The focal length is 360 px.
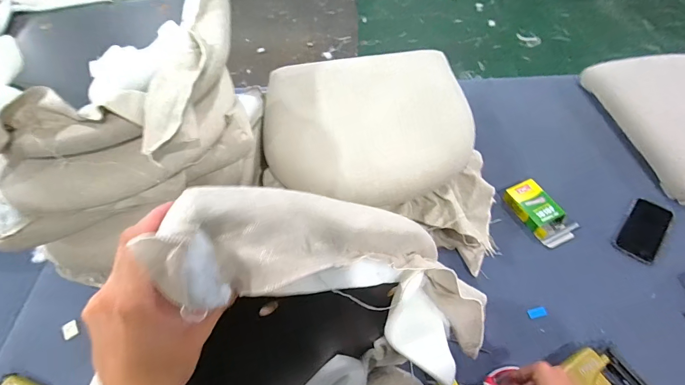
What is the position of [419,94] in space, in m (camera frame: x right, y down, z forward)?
(0.161, -0.206, 0.752)

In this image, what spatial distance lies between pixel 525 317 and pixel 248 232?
657mm

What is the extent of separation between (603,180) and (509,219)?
286mm

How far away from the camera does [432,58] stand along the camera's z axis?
86.9 cm

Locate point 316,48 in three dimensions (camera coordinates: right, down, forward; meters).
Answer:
(-0.194, -1.086, 2.692)

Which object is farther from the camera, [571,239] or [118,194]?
[571,239]

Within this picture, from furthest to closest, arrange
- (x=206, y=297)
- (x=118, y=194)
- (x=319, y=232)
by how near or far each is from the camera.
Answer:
1. (x=118, y=194)
2. (x=319, y=232)
3. (x=206, y=297)

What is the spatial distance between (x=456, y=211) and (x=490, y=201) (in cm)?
10.2

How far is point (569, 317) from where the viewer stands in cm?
70.3

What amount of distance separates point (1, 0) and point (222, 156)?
0.543 m

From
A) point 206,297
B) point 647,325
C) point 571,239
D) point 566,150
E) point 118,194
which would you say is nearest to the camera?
point 206,297

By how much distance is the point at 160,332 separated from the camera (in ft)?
0.840

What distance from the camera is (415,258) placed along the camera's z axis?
462 mm

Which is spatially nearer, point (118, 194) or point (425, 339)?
point (425, 339)

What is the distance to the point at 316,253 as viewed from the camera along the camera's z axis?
30.6 cm

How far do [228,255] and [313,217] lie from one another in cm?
8.2

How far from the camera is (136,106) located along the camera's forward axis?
49.7 centimetres

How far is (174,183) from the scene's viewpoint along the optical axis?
2.091ft

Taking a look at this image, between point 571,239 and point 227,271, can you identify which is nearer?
point 227,271

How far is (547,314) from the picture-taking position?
0.707 meters

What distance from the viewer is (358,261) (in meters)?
0.383

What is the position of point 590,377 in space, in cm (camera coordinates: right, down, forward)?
(42.2, 31.4, 61.0)

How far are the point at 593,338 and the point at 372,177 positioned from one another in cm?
51.5
